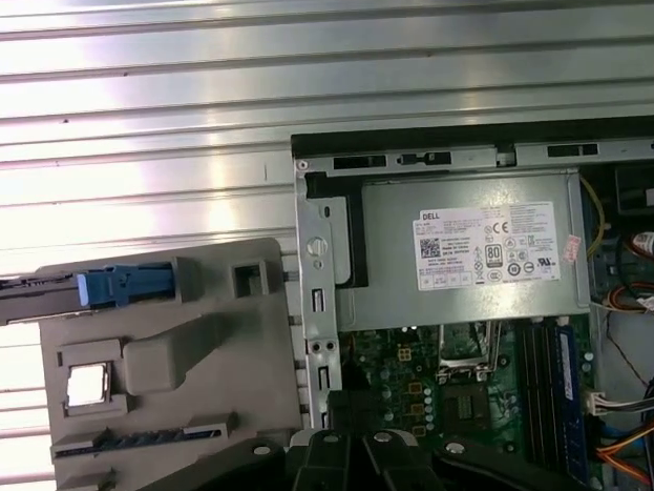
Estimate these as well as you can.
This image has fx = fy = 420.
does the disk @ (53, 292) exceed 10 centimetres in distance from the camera Yes.
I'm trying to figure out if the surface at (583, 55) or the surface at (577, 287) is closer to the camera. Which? surface at (577, 287)
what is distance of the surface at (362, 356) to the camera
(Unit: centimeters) 34.8
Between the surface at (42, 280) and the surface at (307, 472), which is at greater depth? surface at (42, 280)
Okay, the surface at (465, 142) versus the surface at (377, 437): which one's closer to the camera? surface at (377, 437)
